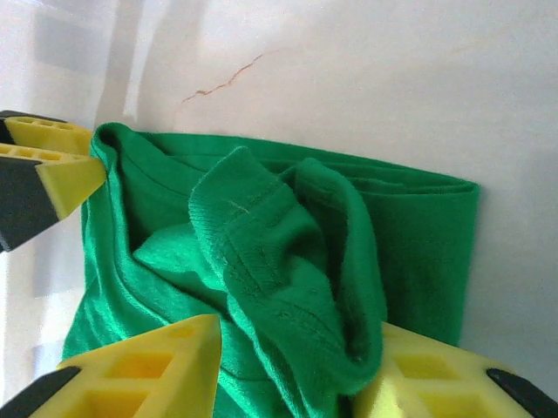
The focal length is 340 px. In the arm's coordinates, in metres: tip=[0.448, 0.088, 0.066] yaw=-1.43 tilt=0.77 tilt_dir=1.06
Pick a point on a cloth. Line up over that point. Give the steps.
Cloth: at (310, 246)
Where the gripper would land: (363, 291)
Gap right in the picture ≈ -0.001 m
Gap up in the picture ≈ 0.021 m
Picture right, in the arm's axes = (cos(yaw), sin(yaw)) = (cos(-1.43), sin(-1.43)) = (0.140, -0.990)
Picture up, in the arm's axes = (-sin(yaw), cos(yaw)) = (0.990, 0.140)
Move = gap right * picture right + gap up * picture up = -0.001 * (0.140, -0.990) + 0.021 * (0.990, 0.140) = (0.021, 0.004) m
New position = tip + move = (0.448, 0.088) + (0.021, 0.004) = (0.469, 0.092) m
Distance to move = sqrt(0.021^2 + 0.004^2) = 0.021 m
Lined up before the move (within 0.02 m)? 0.021 >= 0.02, so no
